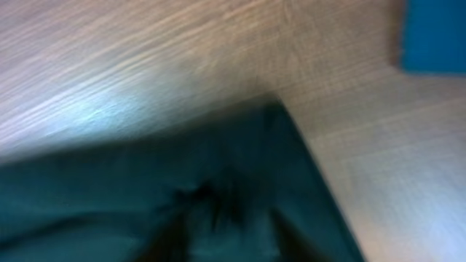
> The bright blue garment at (434, 36) sideways from the fingers: how far?
[A] right by 85 millimetres
[B] left by 85 millimetres
A
> In the approach direction, what's the distance between the fingertips and the bright blue garment at (434, 36)?
[A] 8 millimetres
[B] 21 millimetres
[C] 13 millimetres
[D] 34 millimetres
D
> In the wrist camera's image, what's the vertical gap between the bright blue garment at (434, 36) and the gripper's pointing direction?
[A] down by 66 millimetres
[B] up by 66 millimetres
B
